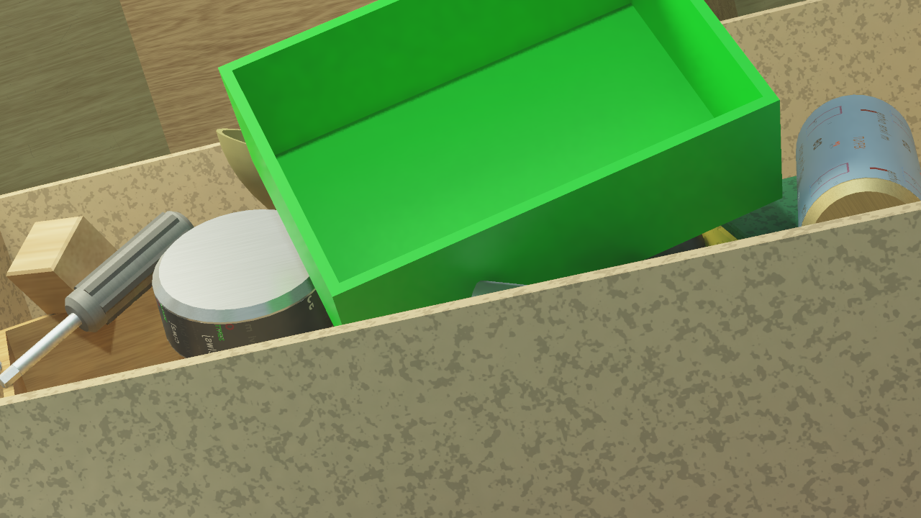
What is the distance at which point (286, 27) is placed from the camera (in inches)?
81.67

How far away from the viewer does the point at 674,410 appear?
705mm

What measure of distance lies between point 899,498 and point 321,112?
32.3 cm

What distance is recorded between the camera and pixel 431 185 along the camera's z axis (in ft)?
2.817

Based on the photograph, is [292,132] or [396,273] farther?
[292,132]

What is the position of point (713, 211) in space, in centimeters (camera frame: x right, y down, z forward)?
(10.7, -2.0, 81.5)

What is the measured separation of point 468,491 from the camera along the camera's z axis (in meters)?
0.729

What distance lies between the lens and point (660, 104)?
0.867m

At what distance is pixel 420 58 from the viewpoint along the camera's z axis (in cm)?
87.7

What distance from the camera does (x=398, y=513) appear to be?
73.6 cm

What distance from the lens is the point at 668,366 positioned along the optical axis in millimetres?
699

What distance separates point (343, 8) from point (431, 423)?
1.369 m

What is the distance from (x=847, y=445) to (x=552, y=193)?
0.156 meters

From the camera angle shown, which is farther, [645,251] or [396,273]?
[645,251]

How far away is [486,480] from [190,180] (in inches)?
17.88

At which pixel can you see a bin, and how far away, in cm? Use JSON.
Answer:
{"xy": [498, 134], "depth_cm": 87.1}

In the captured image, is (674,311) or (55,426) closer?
(674,311)

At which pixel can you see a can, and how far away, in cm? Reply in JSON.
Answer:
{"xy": [234, 285], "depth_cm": 86.3}

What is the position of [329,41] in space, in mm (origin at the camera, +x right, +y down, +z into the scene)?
(-58, -96, 846)
